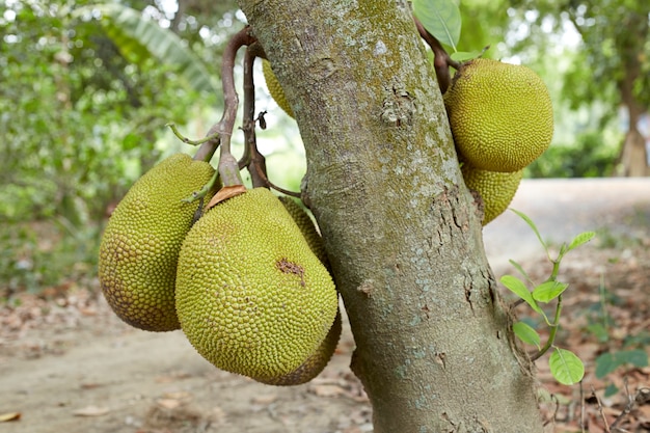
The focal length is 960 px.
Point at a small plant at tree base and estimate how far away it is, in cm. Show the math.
Location: (544, 296)
Endpoints: (525, 215), (559, 381)
Apparent size = sqrt((559 - 525)^2 + (381 - 215)^2) = 169 px
Real size ≈ 31.0 cm
Depth = focal length * real size / apparent size = 960 * 31.0 / 169 = 176.1 cm
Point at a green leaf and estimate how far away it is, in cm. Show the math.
Location: (619, 360)
Endpoints: (596, 367), (647, 354)
Apparent size = sqrt((647 - 596)^2 + (367 - 354)^2) = 53 px
Real size ≈ 13.5 cm
Depth = focal length * real size / apparent size = 960 * 13.5 / 53 = 244.5 cm
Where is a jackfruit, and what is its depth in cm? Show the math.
Location: (252, 288)
Endpoints: (229, 198), (277, 379)
Apparent size = sqrt((277 - 229)^2 + (379 - 198)^2) = 187 px
Real size ≈ 31.1 cm
Depth = focal length * real size / apparent size = 960 * 31.1 / 187 = 159.7 cm
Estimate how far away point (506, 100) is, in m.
1.77
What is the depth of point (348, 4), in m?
1.66
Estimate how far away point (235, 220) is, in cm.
165.7
